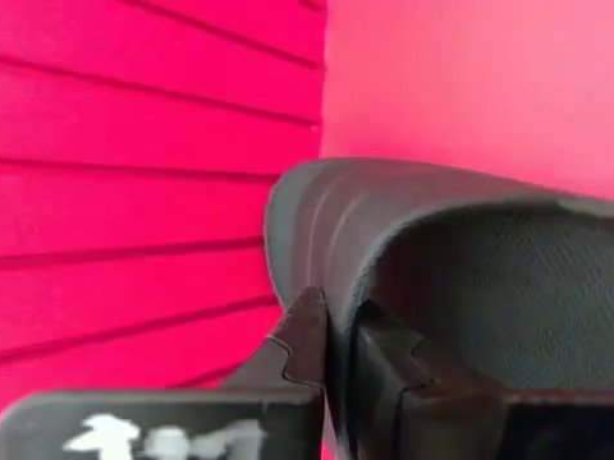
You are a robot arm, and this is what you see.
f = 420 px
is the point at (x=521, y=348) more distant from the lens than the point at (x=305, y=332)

Yes.

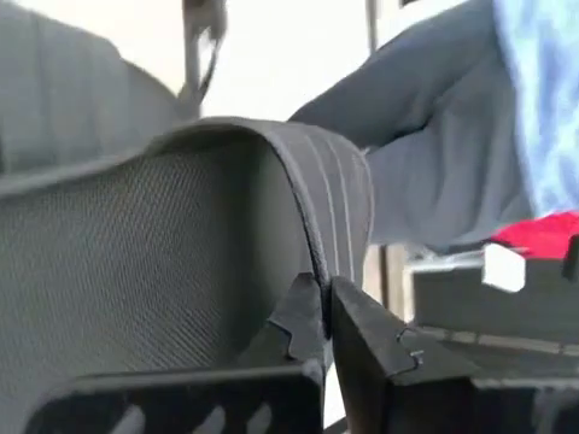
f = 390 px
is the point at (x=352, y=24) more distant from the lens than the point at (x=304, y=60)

Yes.

